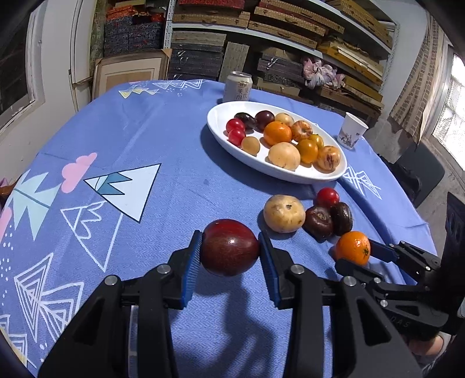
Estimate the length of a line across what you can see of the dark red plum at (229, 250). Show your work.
Actual size ≈ 3.6 cm
Opposite edges: (225, 276), (234, 220)
Apparent size = √((234 - 225)² + (276 - 220)²) = 57 px
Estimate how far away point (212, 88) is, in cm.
46.3
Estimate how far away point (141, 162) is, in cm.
22.0
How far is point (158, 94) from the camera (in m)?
0.406
